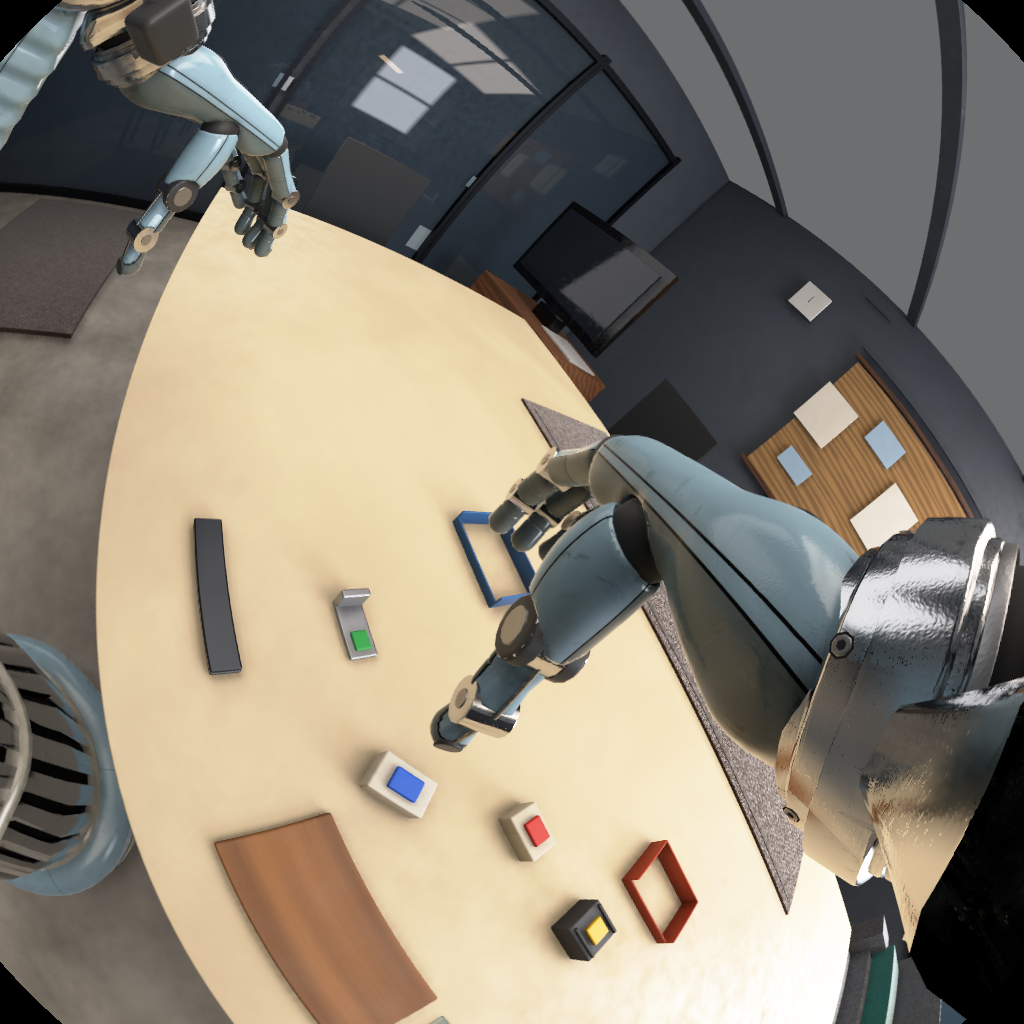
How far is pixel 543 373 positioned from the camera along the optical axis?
1187mm

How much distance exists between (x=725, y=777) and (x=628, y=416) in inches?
74.22

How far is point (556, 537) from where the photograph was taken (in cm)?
24.8

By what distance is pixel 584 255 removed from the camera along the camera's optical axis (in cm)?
209.2

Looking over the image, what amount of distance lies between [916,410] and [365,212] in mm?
3763

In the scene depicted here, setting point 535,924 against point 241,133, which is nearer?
point 241,133

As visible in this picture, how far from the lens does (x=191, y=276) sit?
1.353 ft

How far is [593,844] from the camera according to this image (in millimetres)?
330

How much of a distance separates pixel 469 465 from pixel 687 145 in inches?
161.50

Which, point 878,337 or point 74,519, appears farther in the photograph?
point 878,337

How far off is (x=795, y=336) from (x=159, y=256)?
4.433 metres

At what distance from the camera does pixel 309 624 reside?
30.4 cm

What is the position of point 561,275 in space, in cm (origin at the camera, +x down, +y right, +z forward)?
(-143.6, 30.1, 220.1)

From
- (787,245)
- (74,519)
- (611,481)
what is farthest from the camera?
(787,245)

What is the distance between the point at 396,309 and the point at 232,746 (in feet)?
2.748

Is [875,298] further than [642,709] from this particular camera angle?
Yes

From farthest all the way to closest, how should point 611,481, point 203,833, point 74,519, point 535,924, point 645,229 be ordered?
point 645,229 → point 74,519 → point 535,924 → point 203,833 → point 611,481

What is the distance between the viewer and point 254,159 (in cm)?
18.7

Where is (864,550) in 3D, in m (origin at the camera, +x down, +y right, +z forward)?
(0.285, 2.609, 2.246)

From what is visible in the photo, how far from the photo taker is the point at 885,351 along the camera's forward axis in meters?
2.125

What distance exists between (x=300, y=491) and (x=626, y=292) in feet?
6.852

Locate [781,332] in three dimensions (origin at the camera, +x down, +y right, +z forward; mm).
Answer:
(-1525, 2289, 2736)

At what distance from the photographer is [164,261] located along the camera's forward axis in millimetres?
1281
